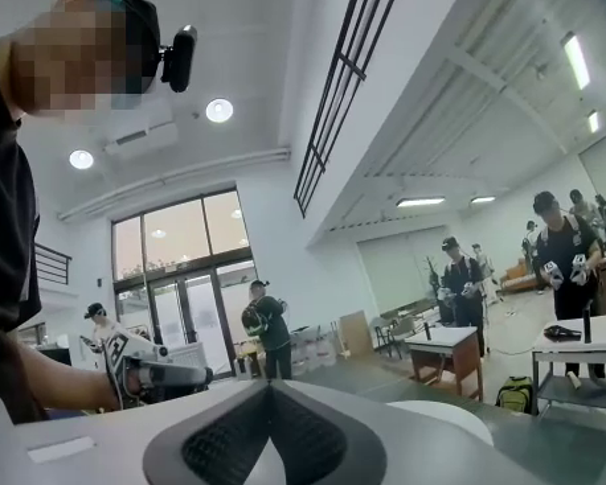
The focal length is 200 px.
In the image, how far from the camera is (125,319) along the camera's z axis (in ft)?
9.987

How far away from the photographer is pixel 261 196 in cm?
456.9

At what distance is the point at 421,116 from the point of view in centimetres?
190.4

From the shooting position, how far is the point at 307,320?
12.269ft

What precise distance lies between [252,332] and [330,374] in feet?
4.531

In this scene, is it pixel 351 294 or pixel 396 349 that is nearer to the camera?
pixel 396 349

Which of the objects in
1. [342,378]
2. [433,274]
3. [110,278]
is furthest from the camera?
[433,274]

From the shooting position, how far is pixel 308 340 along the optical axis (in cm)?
318.4

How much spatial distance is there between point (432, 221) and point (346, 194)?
4.075 meters

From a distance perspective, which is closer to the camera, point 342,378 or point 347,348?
point 342,378

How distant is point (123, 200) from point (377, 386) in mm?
6007

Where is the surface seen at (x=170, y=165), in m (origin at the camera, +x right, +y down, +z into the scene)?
(-2.969, -1.898, 3.954)

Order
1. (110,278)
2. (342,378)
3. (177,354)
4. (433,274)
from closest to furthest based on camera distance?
1. (177,354)
2. (342,378)
3. (110,278)
4. (433,274)

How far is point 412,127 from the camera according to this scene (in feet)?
6.701

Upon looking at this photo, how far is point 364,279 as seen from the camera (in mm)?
4371

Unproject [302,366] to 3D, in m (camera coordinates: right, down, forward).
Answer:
(0.041, 2.080, 2.961)

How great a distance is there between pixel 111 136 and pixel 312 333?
5191 mm

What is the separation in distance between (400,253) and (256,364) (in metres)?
4.170

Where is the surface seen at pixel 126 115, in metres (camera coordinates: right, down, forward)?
(-2.993, -2.473, 2.541)

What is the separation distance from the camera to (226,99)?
3.492 metres

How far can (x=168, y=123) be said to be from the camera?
3155mm

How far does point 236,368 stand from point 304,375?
1123 millimetres

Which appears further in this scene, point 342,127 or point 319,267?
point 319,267
